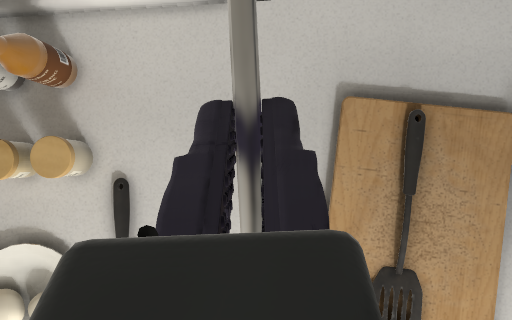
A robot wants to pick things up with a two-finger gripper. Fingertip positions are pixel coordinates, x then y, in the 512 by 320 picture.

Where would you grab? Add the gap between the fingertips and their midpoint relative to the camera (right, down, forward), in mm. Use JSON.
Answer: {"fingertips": [[59, 184], [62, 130]], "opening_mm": 80, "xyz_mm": [-290, -4, 728]}

